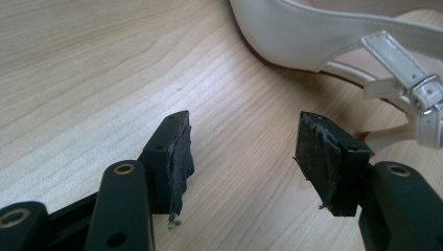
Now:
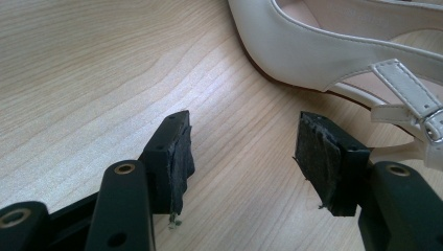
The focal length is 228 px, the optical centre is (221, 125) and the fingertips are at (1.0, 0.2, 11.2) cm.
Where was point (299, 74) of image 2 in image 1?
[293, 55]
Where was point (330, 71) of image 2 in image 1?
[322, 50]
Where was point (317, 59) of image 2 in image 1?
[309, 38]
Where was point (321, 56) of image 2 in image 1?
[313, 35]
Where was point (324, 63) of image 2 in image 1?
[316, 41]
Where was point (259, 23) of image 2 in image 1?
[254, 6]
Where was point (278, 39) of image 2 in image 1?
[272, 20]
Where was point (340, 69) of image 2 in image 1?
[331, 47]
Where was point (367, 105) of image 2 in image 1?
[359, 83]
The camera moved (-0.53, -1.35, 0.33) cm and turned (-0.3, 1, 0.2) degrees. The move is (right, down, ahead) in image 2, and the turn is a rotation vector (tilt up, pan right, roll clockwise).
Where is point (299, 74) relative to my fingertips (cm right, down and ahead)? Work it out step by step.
In image 1: (293, 55)
Lens distortion: small
Without the rotation = (293, 55) rotated by (0.3, -1, -0.2) degrees = (289, 54)
Shift in y = 54 - 74 = -20 px
Pixels from centre = 54 - 125 = -71 px
Depth = (focal length * move down - pixels from centre * move ahead) / shift = (228 * (-1.35) - (-71) * 0.33) / (-20) = (-307.8 - (-23.43)) / (-20) = -284.37 / (-20) = 14.2 cm
Right of the camera = (x - centre x) * depth / focal length = (299 - 221) * 14.2 / 228 = 4.9 cm
Down from the camera = (y - centre y) * depth / focal length = (74 - 125) * 14.2 / 228 = -3.2 cm
Offset = (right, down, depth) - fingertips = (4.9, -3.2, 14.2) - (1.0, 0.2, 11.2) = (3.9, -3.4, 3.0) cm
If I closed now, would that point be between the fingertips? no
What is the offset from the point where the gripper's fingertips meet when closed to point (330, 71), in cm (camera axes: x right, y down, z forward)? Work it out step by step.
In image 1: (322, 50)
Lens distortion: small
Without the rotation = (322, 50) rotated by (0.3, -1, -0.2) degrees = (317, 49)
Shift in y = 49 - 71 = -22 px
Pixels from centre = 49 - 125 = -76 px
Depth = (focal length * move down - pixels from centre * move ahead) / shift = (228 * (-1.35) - (-76) * 0.33) / (-22) = (-307.8 - (-25.08)) / (-22) = -282.72 / (-22) = 12.9 cm
Right of the camera = (x - centre x) * depth / focal length = (330 - 221) * 12.9 / 228 = 6.2 cm
Down from the camera = (y - centre y) * depth / focal length = (71 - 125) * 12.9 / 228 = -3.1 cm
Offset = (right, down, depth) - fingertips = (6.2, -3.1, 12.9) - (1.0, 0.2, 11.2) = (5.2, -3.3, 1.7) cm
If I closed now, would that point be between the fingertips? no
